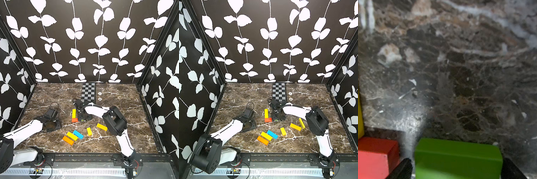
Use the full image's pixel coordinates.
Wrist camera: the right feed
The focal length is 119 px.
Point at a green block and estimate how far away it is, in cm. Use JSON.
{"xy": [457, 162], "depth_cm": 8.0}
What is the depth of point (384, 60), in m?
0.08
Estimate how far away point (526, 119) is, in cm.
8.5
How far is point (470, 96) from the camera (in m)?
0.08
